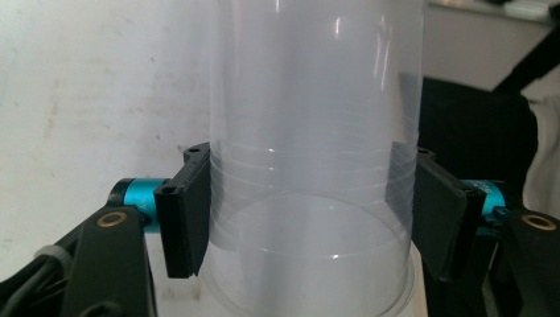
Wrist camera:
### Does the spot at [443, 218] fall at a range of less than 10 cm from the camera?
Yes.

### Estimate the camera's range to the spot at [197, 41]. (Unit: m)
0.243 m.

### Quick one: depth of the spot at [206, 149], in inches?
4.3 in.

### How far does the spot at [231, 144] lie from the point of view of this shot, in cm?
9.1 cm.

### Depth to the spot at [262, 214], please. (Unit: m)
0.089 m.

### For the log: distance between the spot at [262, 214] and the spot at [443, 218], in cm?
5.3 cm.

